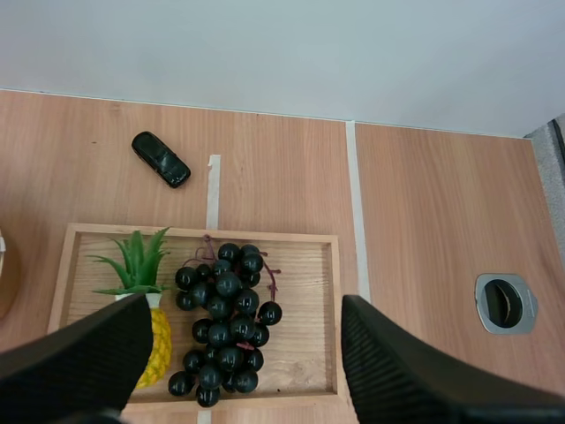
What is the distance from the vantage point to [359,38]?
0.987ft

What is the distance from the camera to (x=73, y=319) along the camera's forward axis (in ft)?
1.006

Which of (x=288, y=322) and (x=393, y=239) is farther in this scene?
(x=393, y=239)

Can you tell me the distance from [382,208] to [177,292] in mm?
246

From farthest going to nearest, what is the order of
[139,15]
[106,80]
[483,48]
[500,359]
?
1. [500,359]
2. [106,80]
3. [483,48]
4. [139,15]

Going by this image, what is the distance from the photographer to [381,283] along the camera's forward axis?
0.378 meters

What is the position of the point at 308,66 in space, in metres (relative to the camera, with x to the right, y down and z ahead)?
(0.023, -0.147, 0.336)

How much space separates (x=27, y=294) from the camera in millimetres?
313

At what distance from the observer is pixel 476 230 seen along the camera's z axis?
1.372 feet

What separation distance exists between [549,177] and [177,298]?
484 millimetres

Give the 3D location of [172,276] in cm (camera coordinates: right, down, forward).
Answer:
(-10.9, 5.9, 33.3)

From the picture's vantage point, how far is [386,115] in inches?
16.52

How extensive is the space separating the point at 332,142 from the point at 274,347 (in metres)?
0.243

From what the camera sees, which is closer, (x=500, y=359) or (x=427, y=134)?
(x=500, y=359)

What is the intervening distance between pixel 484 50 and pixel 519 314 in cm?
29.6

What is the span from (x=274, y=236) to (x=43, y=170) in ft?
0.806

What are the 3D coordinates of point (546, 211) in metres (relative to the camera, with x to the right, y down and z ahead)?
(0.344, -0.005, 0.445)

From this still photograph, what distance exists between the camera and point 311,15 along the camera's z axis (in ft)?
0.907

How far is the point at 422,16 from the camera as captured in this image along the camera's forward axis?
27.8 cm

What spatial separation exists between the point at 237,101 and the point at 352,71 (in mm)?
132

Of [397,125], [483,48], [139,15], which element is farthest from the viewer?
[397,125]

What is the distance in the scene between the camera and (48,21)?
280 millimetres

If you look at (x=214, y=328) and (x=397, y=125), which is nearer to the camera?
(x=214, y=328)
